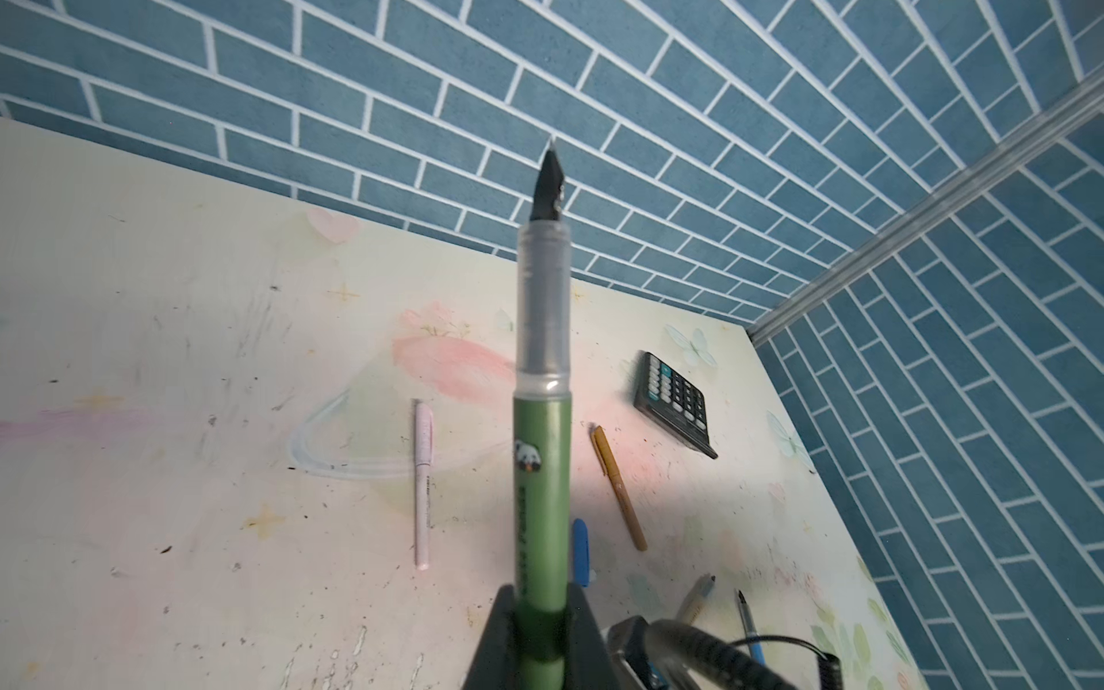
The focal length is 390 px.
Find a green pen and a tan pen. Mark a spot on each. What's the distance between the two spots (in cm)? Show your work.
Green pen: pixel (542, 394), depth ≈ 7.3 cm
Tan pen: pixel (600, 441), depth ≈ 46.3 cm
Gap in the image plane ≈ 10.2 cm
Depth gap = 46.3 - 7.3 = 39.0 cm
Total distance = √(gap in the image plane² + depth gap²) = √(10.2² + 39.0²) = 40.3 cm
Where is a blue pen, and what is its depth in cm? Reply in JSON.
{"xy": [742, 602], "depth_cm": 45.6}
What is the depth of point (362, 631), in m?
0.279
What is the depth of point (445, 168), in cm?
45.3
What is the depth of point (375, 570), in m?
0.301
